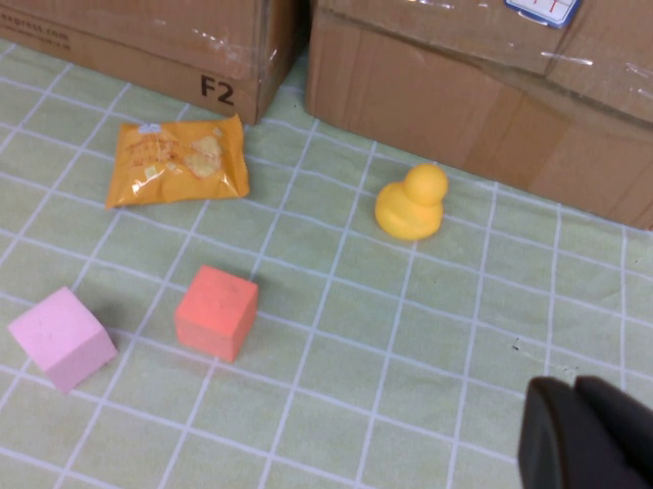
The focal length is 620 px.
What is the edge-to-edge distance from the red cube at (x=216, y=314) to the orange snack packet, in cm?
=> 7.4 centimetres.
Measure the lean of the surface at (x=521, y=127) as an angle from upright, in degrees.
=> 3 deg.
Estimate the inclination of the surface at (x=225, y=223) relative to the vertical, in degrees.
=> 90 deg.
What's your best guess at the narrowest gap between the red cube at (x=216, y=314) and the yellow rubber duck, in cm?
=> 10.9 centimetres.
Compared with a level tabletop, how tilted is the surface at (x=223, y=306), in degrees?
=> 3 deg.
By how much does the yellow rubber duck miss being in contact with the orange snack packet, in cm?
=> 8.7 centimetres.
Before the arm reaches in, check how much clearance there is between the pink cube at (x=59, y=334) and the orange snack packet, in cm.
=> 8.3 centimetres.
